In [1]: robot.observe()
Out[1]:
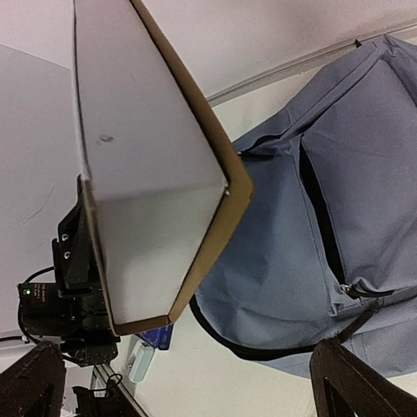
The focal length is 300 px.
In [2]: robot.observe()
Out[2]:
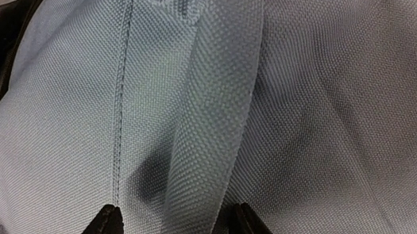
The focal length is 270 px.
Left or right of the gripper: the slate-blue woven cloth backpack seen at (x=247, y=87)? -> Compared with the jaws, the slate-blue woven cloth backpack seen at (x=247, y=87) is off to the right.
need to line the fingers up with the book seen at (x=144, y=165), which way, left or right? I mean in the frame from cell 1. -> Compared with the jaws, the book seen at (x=144, y=165) is off to the left.
